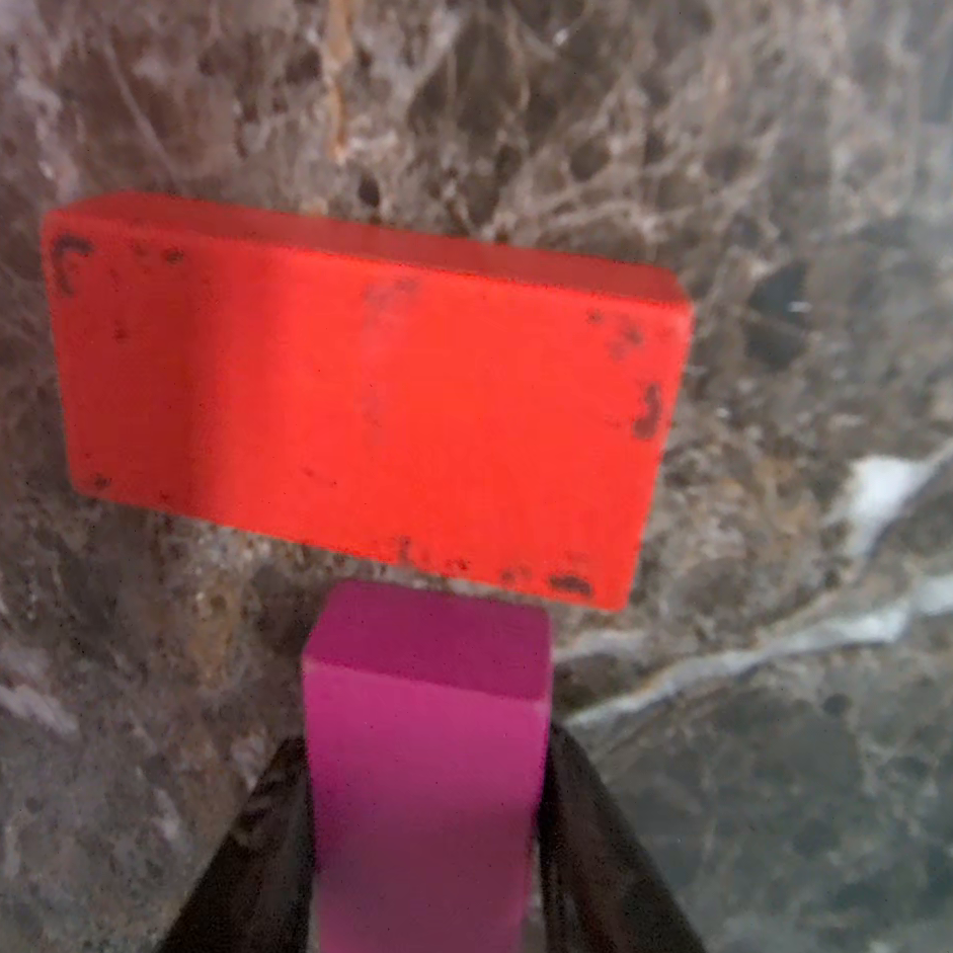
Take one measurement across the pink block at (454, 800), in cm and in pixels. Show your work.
Actual size ≈ 2.8 cm
Opposite edges: (312, 795), (537, 804)
Size in pixels = √((537 - 312)² + (804 - 795)²) = 225 px
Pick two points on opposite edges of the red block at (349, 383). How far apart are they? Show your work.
Actual size ≈ 6.1 cm
Opposite edges: (51, 325), (663, 444)
Size in pixels = √((663 - 51)² + (444 - 325)²) = 623 px
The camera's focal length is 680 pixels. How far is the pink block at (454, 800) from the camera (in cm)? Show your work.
Depth = focal length · actual size / size in pixels = 680 · 2.8 / 225 = 8.5 cm
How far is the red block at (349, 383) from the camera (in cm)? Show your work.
Depth = focal length · actual size / size in pixels = 680 · 6.1 / 623 = 6.7 cm
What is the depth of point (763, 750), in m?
0.09
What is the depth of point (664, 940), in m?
0.06
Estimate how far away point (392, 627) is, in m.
0.08
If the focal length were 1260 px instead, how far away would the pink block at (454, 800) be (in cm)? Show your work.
Depth = focal length · actual size / size in pixels = 1260 · 2.8 / 225 = 15.7 cm
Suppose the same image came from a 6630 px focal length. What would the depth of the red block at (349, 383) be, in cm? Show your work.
Depth = focal length · actual size / size in pixels = 6630 · 6.1 / 623 = 64.9 cm
